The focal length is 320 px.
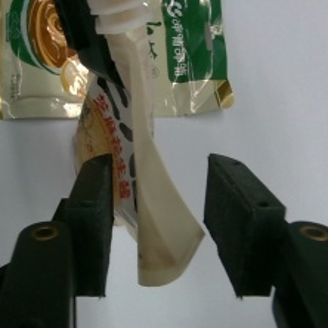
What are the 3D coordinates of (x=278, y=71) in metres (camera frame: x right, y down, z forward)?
(0.101, -0.083, 0.296)

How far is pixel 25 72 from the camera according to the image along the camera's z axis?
210 millimetres

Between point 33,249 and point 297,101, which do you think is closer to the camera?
point 33,249

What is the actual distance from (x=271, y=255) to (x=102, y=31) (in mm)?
72

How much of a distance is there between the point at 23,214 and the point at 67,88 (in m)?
0.092

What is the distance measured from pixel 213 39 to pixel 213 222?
0.677 feet

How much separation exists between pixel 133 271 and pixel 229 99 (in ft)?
0.487

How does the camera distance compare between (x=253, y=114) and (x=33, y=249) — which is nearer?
(x=33, y=249)

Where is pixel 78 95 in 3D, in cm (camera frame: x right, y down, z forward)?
(-6.0, -4.9, 22.2)

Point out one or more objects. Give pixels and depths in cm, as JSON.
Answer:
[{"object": "spouted pouch", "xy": [147, 166], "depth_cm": 9.1}]

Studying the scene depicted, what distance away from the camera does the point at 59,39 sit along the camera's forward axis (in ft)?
0.706

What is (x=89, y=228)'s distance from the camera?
7.3 cm

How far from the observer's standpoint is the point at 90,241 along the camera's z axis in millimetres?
74

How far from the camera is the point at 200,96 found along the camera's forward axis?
256 mm

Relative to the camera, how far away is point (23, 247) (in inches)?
2.44

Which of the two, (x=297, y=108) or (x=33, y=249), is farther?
(x=297, y=108)

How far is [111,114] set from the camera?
116 millimetres

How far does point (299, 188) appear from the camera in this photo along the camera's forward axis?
0.282 meters
